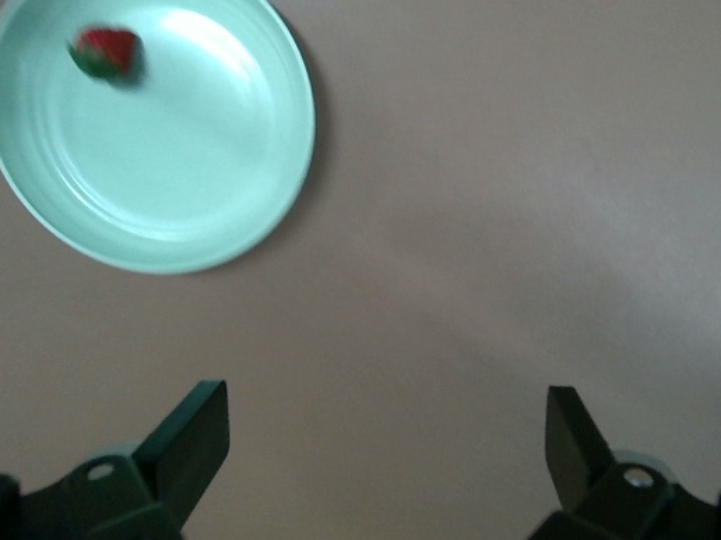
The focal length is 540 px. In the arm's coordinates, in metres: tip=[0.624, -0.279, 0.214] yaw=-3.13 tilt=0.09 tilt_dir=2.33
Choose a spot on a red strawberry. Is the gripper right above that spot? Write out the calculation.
Red strawberry: at (102, 50)
Where the gripper would land: (387, 253)
Offset right in the image ≈ -0.162 m
Offset up in the image ≈ 0.135 m
Image right, in the arm's axes = (cos(yaw), sin(yaw)) = (cos(-3.13), sin(-3.13)) = (-1.000, -0.012)
Image up, in the arm's axes = (-sin(yaw), cos(yaw)) = (0.012, -1.000)
Move = offset right × image right + offset up × image up = -0.162 × (-1.000, -0.012) + 0.135 × (0.012, -1.000) = (0.164, -0.133) m
New position = tip + move = (0.624, -0.279) + (0.164, -0.133) = (0.788, -0.412) m
Distance to move = √(0.164² + (-0.133)²) = 0.211 m
Lined up (within 0.02 m)? 0.211 ≥ 0.02, so no
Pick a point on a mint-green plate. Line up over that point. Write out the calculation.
Mint-green plate: at (164, 173)
Where the gripper would land: (387, 253)
Offset right in the image ≈ -0.144 m
Offset up in the image ≈ 0.060 m
Image right, in the arm's axes = (cos(yaw), sin(yaw)) = (cos(-3.13), sin(-3.13)) = (-1.000, -0.012)
Image up, in the arm's axes = (-sin(yaw), cos(yaw)) = (0.012, -1.000)
Move = offset right × image right + offset up × image up = -0.144 × (-1.000, -0.012) + 0.060 × (0.012, -1.000) = (0.145, -0.058) m
New position = tip + move = (0.624, -0.279) + (0.145, -0.058) = (0.769, -0.337) m
Distance to move = √(0.145² + (-0.058)²) = 0.156 m
Already lined up (within 0.02 m)? 0.156 ≥ 0.02, so no
